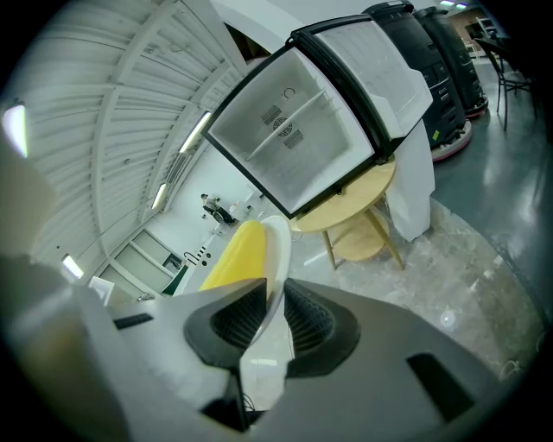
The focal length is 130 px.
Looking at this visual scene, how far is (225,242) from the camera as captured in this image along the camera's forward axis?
2910 millimetres

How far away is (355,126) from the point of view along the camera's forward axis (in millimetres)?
331

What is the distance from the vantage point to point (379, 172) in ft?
1.152

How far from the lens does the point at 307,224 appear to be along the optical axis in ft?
1.547

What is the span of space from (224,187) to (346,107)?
4.087 metres

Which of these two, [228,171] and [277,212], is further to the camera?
[228,171]

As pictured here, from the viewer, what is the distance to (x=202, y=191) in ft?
12.999

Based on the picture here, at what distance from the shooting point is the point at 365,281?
75.0 centimetres

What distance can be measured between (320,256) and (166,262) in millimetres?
5367

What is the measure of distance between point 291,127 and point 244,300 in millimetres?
625

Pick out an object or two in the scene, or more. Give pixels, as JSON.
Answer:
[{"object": "corn", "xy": [236, 255]}]

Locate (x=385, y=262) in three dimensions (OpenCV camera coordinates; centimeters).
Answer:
(74.7, 29.1, 72.4)

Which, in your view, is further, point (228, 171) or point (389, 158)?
point (228, 171)

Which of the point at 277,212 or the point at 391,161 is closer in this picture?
the point at 391,161

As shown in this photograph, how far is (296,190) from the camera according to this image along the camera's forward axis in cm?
59.1

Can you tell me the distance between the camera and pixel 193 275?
6.275ft

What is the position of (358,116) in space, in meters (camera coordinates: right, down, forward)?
(0.243, -0.312, 0.294)

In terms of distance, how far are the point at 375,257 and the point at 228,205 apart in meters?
4.142
